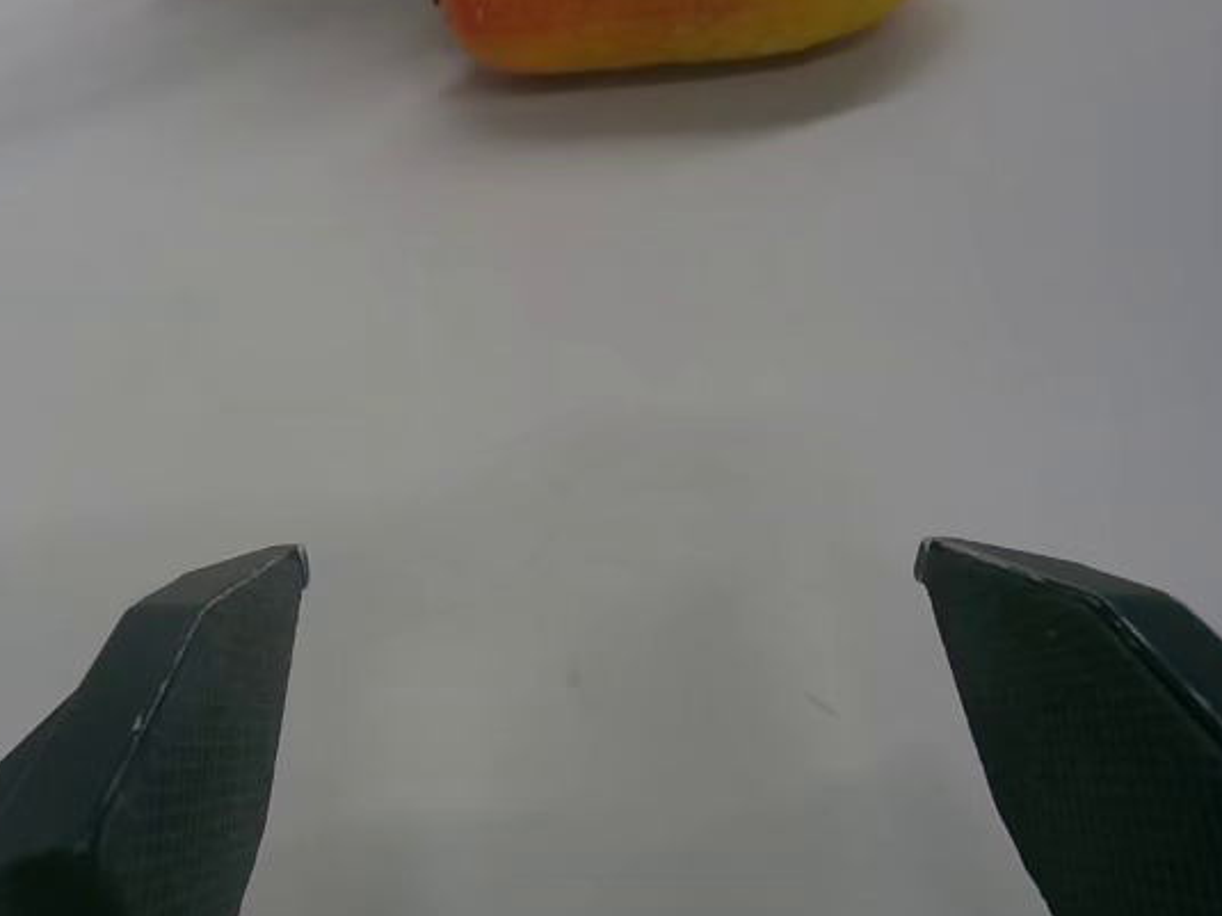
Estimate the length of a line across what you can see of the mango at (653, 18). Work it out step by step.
Physical span: about 9.8 cm
Edges: (446, 18), (887, 18)
Span in pixels = 887 - 446 = 441 px
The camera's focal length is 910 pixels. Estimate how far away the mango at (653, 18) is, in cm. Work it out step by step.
Distance = focal length * physical span / span in pixels = 910 * 9.8 / 441 = 20.2 cm
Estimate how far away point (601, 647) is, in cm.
13.7
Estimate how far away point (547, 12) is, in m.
0.198
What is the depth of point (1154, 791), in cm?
6.4
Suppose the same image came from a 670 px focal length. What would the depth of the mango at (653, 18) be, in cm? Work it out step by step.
Distance = focal length * physical span / span in pixels = 670 * 9.8 / 441 = 14.9 cm
